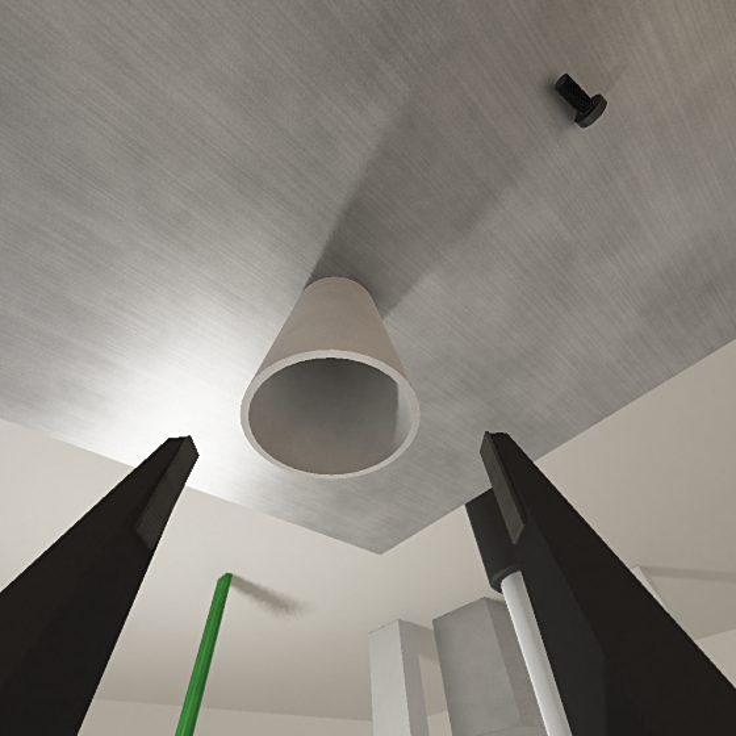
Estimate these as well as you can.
**How much distance separates the camera from the bolt at (581, 101)?
A) 11.8 in
B) 2.6 in
C) 25.2 in
D) 5.6 in**
D) 5.6 in

**Check: pixel (575, 172) nearer than 10 in to camera?
A) Yes
B) No**
A) Yes

**From the camera's point of view, which is nearer: pixel (283, 626) or the cup at (331, 394)?
A) pixel (283, 626)
B) the cup at (331, 394)**
B) the cup at (331, 394)

